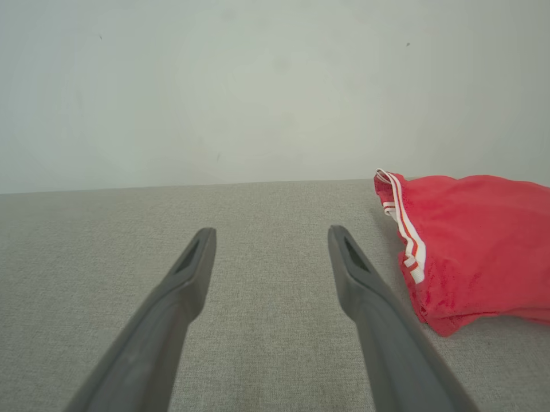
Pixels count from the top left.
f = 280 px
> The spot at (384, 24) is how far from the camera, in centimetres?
51.0
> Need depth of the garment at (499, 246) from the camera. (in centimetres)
21.6
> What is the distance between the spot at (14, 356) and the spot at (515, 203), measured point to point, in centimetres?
45.0
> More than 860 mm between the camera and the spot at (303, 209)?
nope
